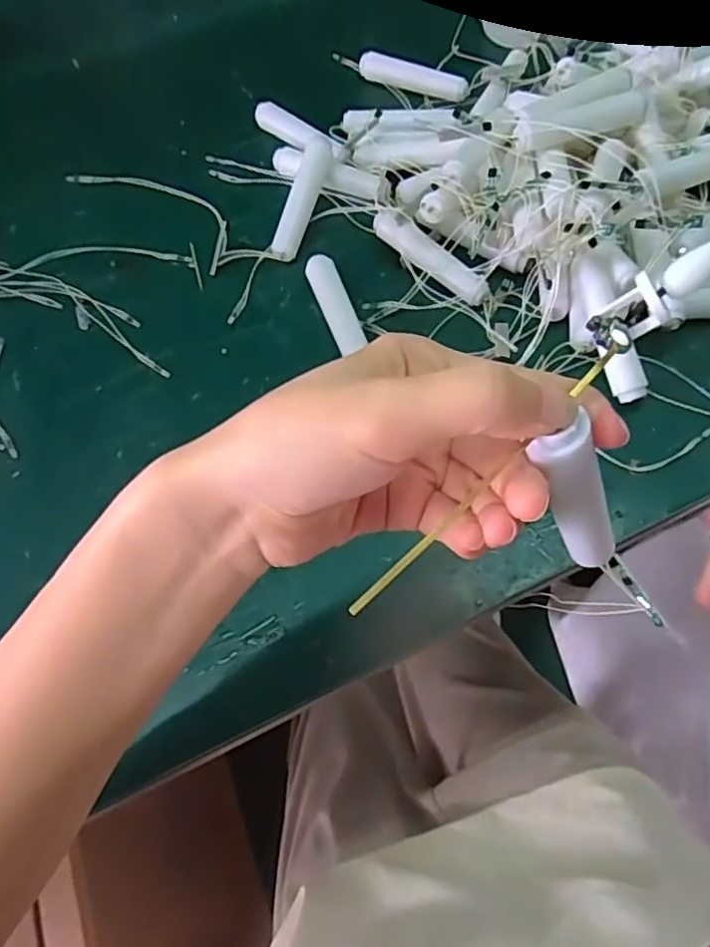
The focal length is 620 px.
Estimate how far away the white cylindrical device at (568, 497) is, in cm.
20.1
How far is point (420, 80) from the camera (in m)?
0.480
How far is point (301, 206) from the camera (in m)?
0.419
